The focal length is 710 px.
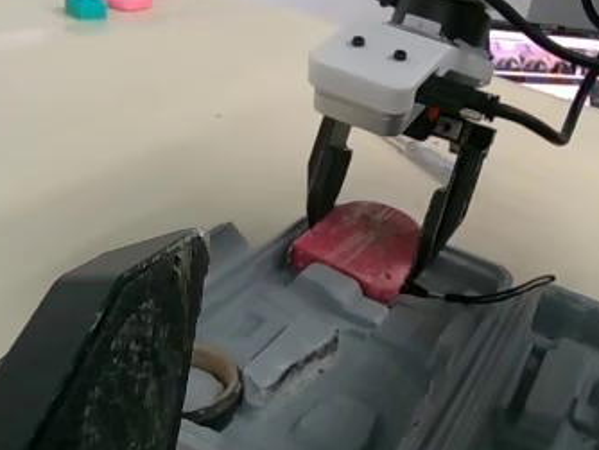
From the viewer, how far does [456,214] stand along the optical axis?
0.365 metres

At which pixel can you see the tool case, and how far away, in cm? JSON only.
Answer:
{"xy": [329, 449], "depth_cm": 25.6}

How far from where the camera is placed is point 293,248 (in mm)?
366

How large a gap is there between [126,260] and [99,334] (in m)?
0.015

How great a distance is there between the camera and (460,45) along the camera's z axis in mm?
325

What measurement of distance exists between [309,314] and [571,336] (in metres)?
0.130

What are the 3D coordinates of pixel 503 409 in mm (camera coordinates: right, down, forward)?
(82, 74, 280)

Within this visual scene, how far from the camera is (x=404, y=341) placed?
0.316 m

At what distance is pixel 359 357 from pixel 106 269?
0.239 m

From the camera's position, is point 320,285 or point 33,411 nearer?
point 33,411

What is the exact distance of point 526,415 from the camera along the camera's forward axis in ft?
0.919

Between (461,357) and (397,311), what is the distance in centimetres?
4.7

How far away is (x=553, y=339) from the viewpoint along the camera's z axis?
1.092 feet

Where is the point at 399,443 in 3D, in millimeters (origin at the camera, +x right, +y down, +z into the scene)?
(37, 80, 261)

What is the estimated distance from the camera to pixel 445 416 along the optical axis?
26.9cm

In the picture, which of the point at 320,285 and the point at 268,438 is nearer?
the point at 268,438

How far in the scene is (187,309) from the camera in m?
0.097
